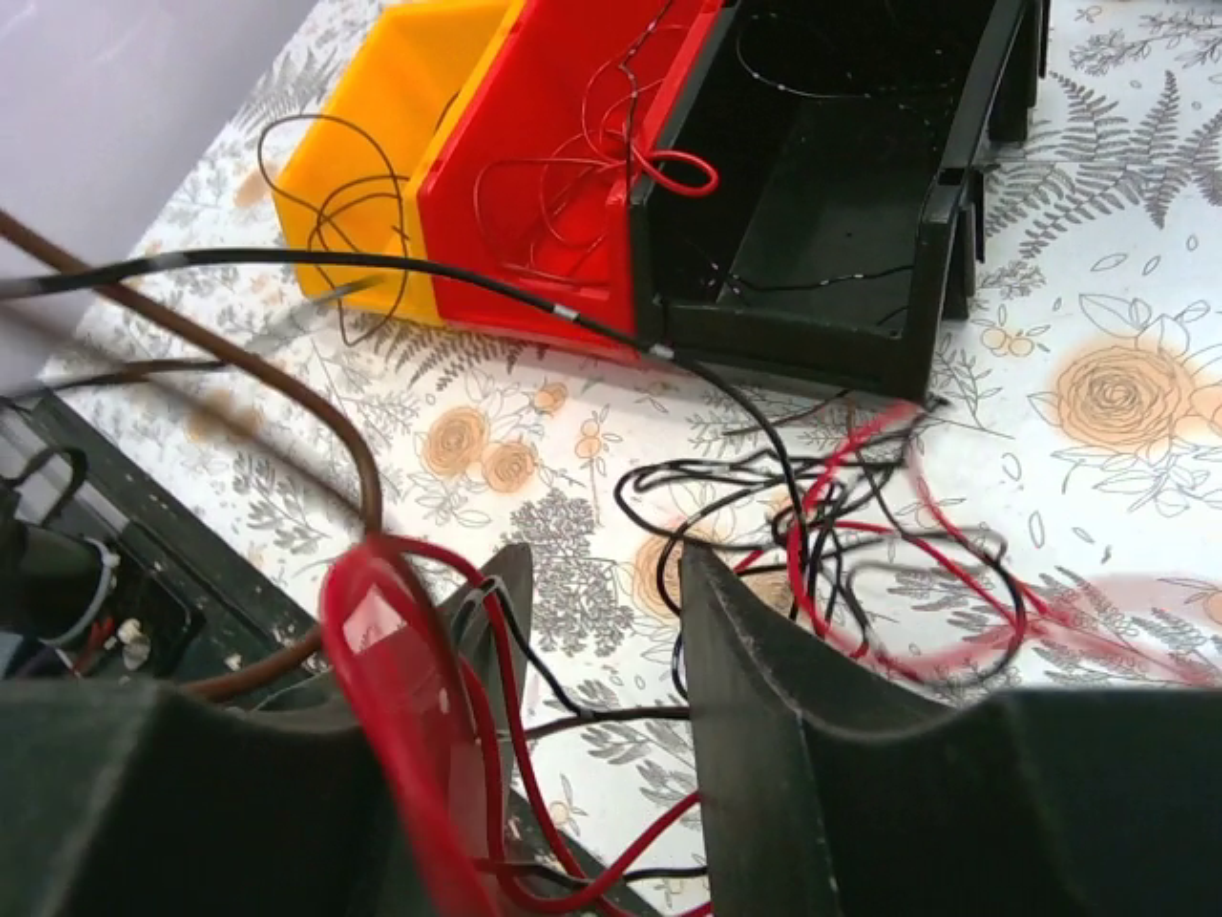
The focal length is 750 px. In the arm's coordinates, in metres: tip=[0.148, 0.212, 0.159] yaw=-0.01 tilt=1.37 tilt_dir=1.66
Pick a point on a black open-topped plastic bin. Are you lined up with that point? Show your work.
Black open-topped plastic bin: at (846, 119)
Spot straight below the gripper: (789, 691)
Offset right in the picture ≈ 0.058 m
Offset up in the picture ≈ 0.261 m
Picture right, in the arm's axes = (cos(yaw), sin(yaw)) = (cos(-0.01), sin(-0.01)) = (1.000, -0.010)
Picture up, in the arm's axes = (-sin(yaw), cos(yaw)) = (0.010, 1.000)
Move = offset right × picture right + offset up × picture up = 0.058 × (1.000, -0.010) + 0.261 × (0.010, 1.000) = (0.061, 0.260) m
Goal = tip + move = (0.148, 0.212) + (0.061, 0.260) = (0.209, 0.472) m
Distance to move = √(0.061² + 0.260²) = 0.267 m
Lined up (within 0.02 m)? 0.267 ≥ 0.02, so no
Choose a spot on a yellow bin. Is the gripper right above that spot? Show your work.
Yellow bin: at (405, 90)
Spot straight below the gripper: (789, 691)
Offset right in the picture ≈ -0.186 m
Offset up in the picture ≈ 0.367 m
Picture right, in the arm's axes = (cos(yaw), sin(yaw)) = (cos(-0.01), sin(-0.01)) = (1.000, -0.010)
Picture up, in the arm's axes = (-sin(yaw), cos(yaw)) = (0.010, 1.000)
Move = offset right × picture right + offset up × picture up = -0.186 × (1.000, -0.010) + 0.367 × (0.010, 1.000) = (-0.182, 0.369) m
Goal = tip + move = (0.148, 0.212) + (-0.182, 0.369) = (-0.034, 0.581) m
Distance to move = √((-0.182)² + 0.369²) = 0.411 m
Lined up (within 0.02 m)? 0.411 ≥ 0.02, so no
